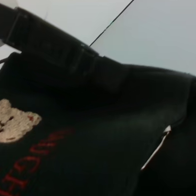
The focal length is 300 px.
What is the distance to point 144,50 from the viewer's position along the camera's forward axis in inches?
31.86

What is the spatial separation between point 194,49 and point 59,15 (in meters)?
0.366

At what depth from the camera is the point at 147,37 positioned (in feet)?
2.721

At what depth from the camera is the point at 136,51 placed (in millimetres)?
821

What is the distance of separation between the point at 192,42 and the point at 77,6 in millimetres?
328

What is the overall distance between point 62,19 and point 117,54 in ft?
0.576

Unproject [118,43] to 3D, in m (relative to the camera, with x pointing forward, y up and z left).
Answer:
(0.862, 0.156, -0.059)

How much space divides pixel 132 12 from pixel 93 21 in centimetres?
12.2

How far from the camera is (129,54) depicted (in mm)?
824

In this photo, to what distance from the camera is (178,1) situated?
33.71 inches

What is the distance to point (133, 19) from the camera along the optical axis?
0.891 m

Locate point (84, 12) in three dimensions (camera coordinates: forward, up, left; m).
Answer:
(0.864, 0.243, 0.037)

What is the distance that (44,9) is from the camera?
0.793 meters

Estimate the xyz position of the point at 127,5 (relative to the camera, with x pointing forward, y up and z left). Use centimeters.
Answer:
(93.3, 28.7, -9.1)

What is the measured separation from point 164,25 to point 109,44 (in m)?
0.163

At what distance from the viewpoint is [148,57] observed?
791 mm

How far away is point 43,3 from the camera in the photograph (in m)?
0.787

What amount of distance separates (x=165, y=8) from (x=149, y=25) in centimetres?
7.1
